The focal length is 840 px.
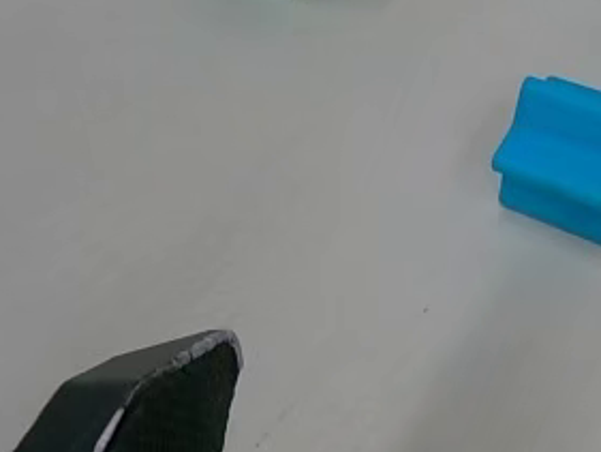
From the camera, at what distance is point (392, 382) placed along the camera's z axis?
178 mm

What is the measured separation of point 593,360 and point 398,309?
0.150ft

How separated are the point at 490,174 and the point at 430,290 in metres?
0.042

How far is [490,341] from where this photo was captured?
18.2 cm

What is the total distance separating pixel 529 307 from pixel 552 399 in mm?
25

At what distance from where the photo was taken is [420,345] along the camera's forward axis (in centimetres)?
18.4

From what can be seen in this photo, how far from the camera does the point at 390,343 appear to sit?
185 millimetres

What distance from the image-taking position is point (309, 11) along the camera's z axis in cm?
27.8

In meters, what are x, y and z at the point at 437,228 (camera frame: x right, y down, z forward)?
(0.034, 0.001, 0.207)

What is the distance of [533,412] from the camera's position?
16.7 cm

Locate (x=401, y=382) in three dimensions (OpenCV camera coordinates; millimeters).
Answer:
(22, 34, 178)

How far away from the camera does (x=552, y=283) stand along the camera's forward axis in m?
0.190

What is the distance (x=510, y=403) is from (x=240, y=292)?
0.069 metres

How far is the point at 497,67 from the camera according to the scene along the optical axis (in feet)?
0.807

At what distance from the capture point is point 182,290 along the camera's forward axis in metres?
0.204

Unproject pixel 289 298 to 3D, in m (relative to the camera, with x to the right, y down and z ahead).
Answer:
(-0.002, 0.017, 0.198)
